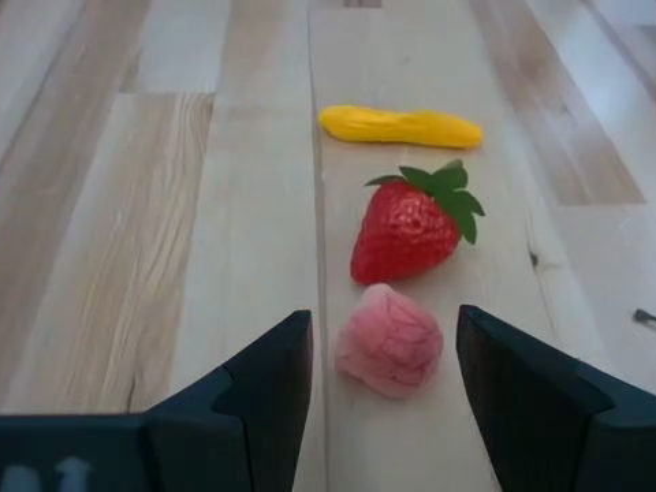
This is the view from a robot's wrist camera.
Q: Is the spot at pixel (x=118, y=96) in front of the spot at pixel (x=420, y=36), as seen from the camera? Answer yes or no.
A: Yes
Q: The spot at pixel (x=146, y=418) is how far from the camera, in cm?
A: 3.6
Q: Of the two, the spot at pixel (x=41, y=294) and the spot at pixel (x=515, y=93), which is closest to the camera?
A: spot at pixel (x=41, y=294)
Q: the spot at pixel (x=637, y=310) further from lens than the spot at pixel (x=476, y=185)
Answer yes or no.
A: No
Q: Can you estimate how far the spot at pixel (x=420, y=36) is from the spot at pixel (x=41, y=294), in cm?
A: 21.6
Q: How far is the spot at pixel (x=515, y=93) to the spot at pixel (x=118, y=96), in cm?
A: 18.7
